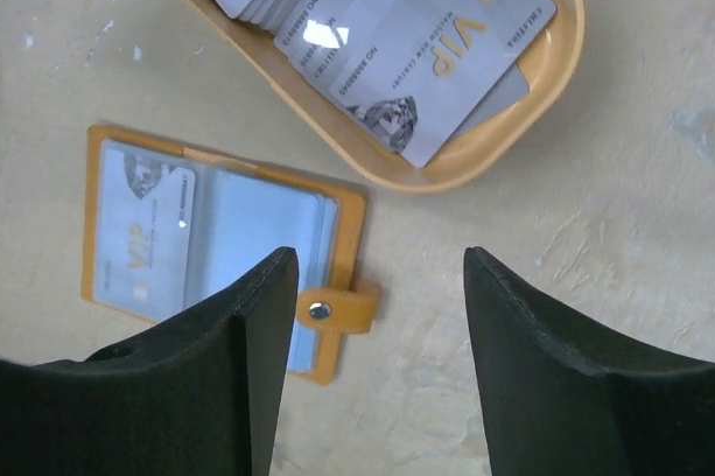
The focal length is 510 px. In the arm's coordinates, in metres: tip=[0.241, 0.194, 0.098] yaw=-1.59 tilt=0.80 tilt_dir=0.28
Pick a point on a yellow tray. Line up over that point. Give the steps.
Yellow tray: pixel (435, 179)
Spot straight below the gripper: (436, 212)
Gap right in the picture ~ 0.004 m
Gap up in the picture ~ 0.017 m
Picture right, in the arm's axes = (cos(yaw), sin(yaw)) = (cos(-1.59), sin(-1.59)) = (-0.019, -1.000)
Picture up, in the arm's axes = (-sin(yaw), cos(yaw)) = (1.000, -0.019)
Move = gap right * picture right + gap up * picture up = 0.004 * (-0.019, -1.000) + 0.017 * (1.000, -0.019) = (0.017, -0.004) m
Target = tip + move = (0.241, 0.194) + (0.017, -0.004) = (0.258, 0.190) m
Length of the move = sqrt(0.017**2 + (-0.004)**2) = 0.017 m
Lined up to begin with (within 0.02 m)? 0.017 < 0.02, so yes
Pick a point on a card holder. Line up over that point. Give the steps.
Card holder: pixel (195, 209)
Spot straight below the gripper: (436, 212)
Gap right in the picture ~ -0.121 m
Gap up in the picture ~ -0.002 m
Picture right, in the arm's axes = (cos(yaw), sin(yaw)) = (cos(-1.59), sin(-1.59)) = (-0.019, -1.000)
Picture up, in the arm's axes = (-sin(yaw), cos(yaw)) = (1.000, -0.019)
Move = gap right * picture right + gap up * picture up = -0.121 * (-0.019, -1.000) + (-0.002) * (1.000, -0.019) = (0.000, 0.121) m
Target = tip + move = (0.241, 0.194) + (0.000, 0.121) = (0.241, 0.315) m
Length of the move = sqrt(0.000**2 + 0.121**2) = 0.121 m
Lined up to begin with (within 0.02 m)? 0.121 >= 0.02, so no
